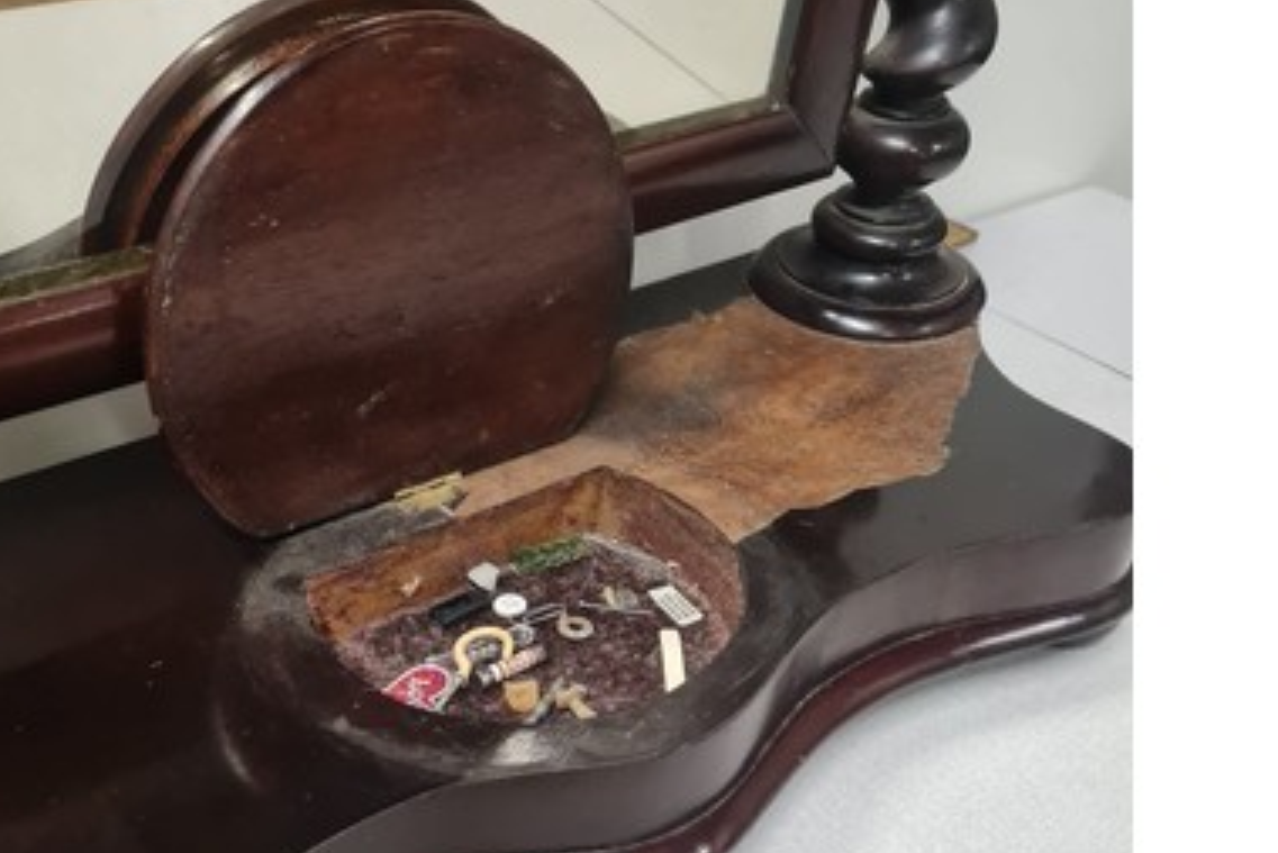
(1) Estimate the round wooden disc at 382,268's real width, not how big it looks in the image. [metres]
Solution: 0.174
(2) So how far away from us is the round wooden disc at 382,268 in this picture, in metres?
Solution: 0.778
